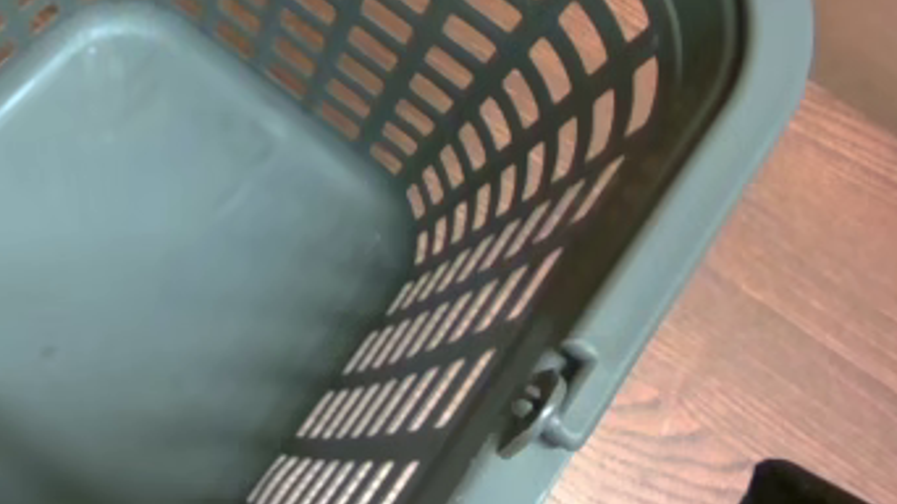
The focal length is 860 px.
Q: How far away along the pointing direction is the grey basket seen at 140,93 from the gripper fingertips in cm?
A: 37
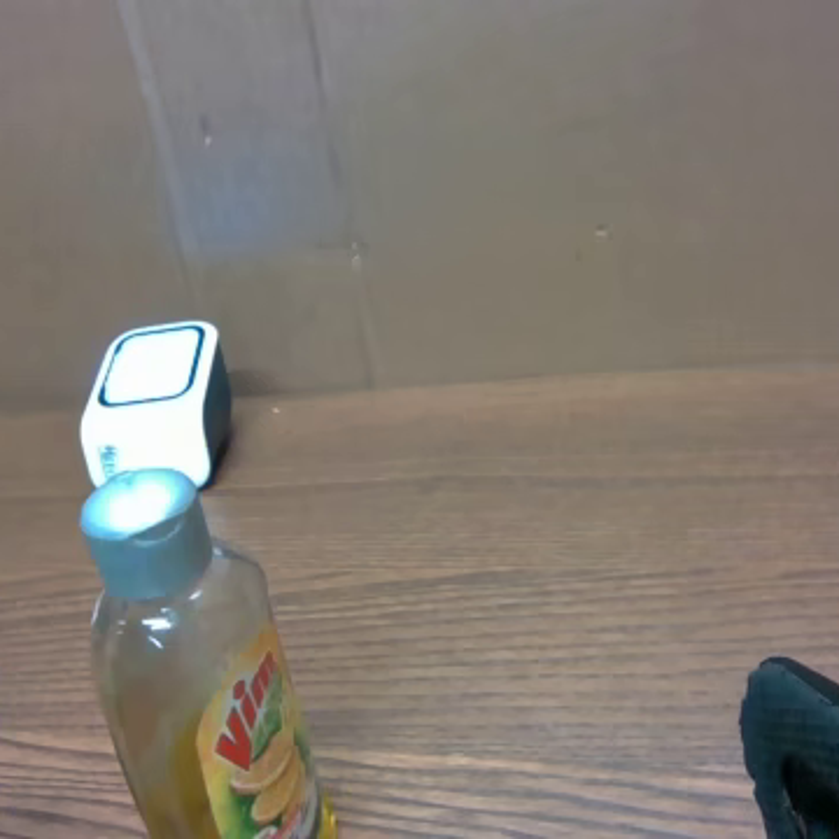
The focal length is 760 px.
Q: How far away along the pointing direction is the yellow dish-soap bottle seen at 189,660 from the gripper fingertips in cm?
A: 9
